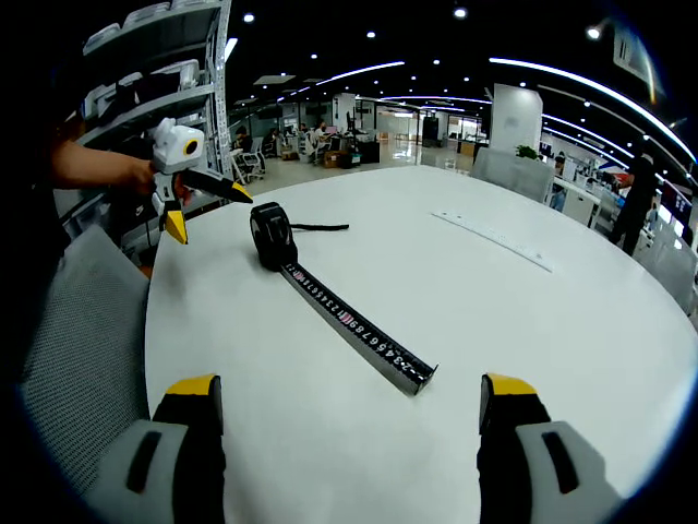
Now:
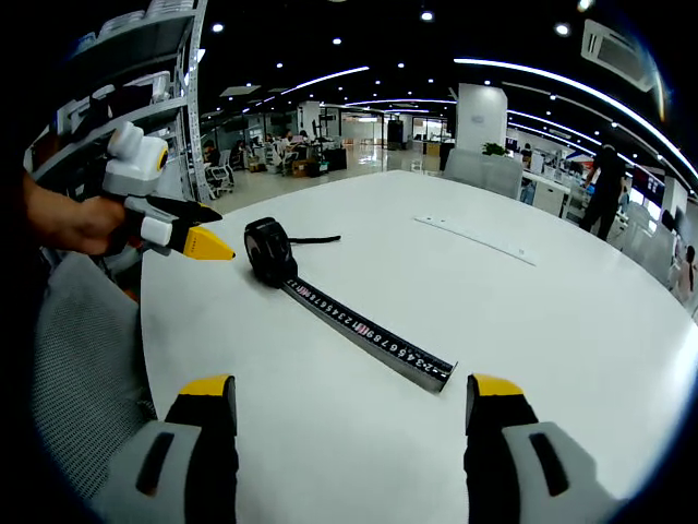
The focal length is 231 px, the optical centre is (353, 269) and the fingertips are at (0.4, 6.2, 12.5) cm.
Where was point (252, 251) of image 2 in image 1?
[255, 234]
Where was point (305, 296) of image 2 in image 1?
[300, 281]
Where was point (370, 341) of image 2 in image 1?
[352, 331]
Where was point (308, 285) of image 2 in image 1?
[303, 270]
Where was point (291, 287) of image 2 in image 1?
[288, 271]
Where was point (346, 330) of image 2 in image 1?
[331, 318]
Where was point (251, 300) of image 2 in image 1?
[251, 282]
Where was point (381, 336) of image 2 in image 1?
[363, 328]
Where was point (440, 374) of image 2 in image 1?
[417, 376]
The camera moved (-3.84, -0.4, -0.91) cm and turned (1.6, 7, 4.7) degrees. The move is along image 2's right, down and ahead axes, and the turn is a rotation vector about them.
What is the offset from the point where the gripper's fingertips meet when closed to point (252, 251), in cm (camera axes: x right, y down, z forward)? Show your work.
Match in image 1: (255, 234)
Lens distortion: small
Corrected for the turn = (255, 234) rotated by (-1.6, -7, -4.7) degrees = (218, 248)
Shift in x = 218 - 252 = -34 px
Pixels from centre = 218 - 353 = -135 px
Depth = (focal length · move right - pixels from centre · move ahead) / shift = (231 · (-3.84) - (-135) · (-0.91)) / (-34) = (-887.04 - 122.85) / (-34) = -1009.89 / (-34) = 29.7 cm
Right of the camera ≈ -13.9 cm
Down from the camera ≈ -2.4 cm
Offset = (right, down, depth) - fingertips = (-13.9, -2.4, 29.7) - (0.4, 6.2, 12.5) = (-14.3, -8.6, 17.2) cm
Between the fingers? no
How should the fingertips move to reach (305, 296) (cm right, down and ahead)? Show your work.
Match in image 1: (300, 281)
Lens distortion: small
Corrected for the turn = (300, 281) rotated by (-1.6, -7, -4.7) degrees = (271, 294)
Shift in x = 271 - 305 = -34 px
Pixels from centre = 271 - 353 = -82 px
Depth = (focal length · move right - pixels from centre · move ahead) / shift = (231 · (-3.84) - (-82) · (-0.91)) / (-34) = (-887.04 - 74.62) / (-34) = -961.66 / (-34) = 28.3 cm
Right of the camera = (x - centre x) · depth / focal length = (305 - 353) · 28.3 / 231 = -5.9 cm
Down from the camera = (y - centre y) · depth / focal length = (296 - 269) · 28.3 / 231 = 3.3 cm
Offset = (right, down, depth) - fingertips = (-5.9, 3.3, 28.3) - (0.4, 6.2, 12.5) = (-6.3, -2.9, 15.8) cm
Between the fingers? no
